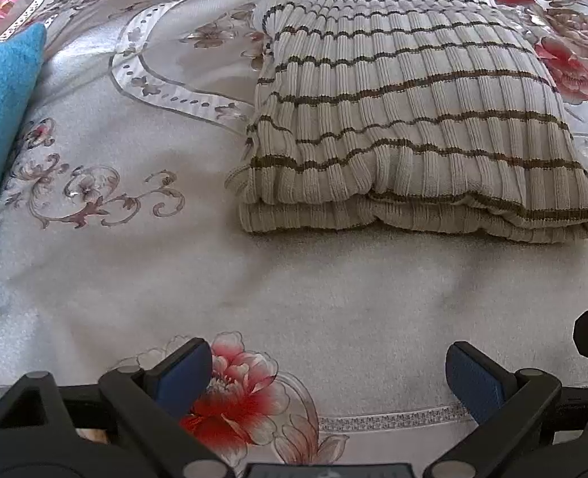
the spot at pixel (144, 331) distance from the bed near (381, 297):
10 cm
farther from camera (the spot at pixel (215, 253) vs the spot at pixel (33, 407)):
the spot at pixel (215, 253)
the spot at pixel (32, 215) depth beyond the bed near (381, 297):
4 cm
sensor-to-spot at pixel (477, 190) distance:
17 cm
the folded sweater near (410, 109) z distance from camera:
20 cm
